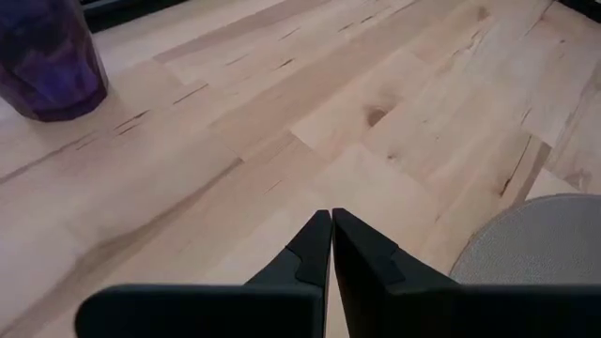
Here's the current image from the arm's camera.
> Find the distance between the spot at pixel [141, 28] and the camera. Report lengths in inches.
11.0 in
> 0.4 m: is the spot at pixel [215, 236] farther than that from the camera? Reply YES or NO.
NO
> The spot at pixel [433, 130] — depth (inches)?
10.7 in
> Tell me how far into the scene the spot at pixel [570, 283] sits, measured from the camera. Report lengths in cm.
21.4 cm
